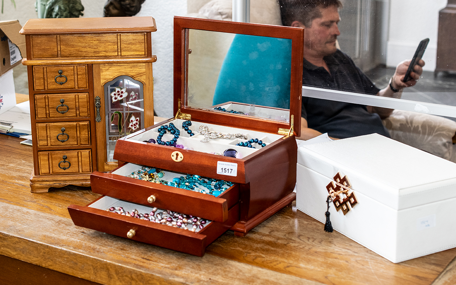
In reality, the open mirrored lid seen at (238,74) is 0.9 ft wide.
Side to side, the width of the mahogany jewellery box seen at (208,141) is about 0.9 ft.
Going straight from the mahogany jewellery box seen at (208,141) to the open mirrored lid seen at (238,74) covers 0.6 ft.
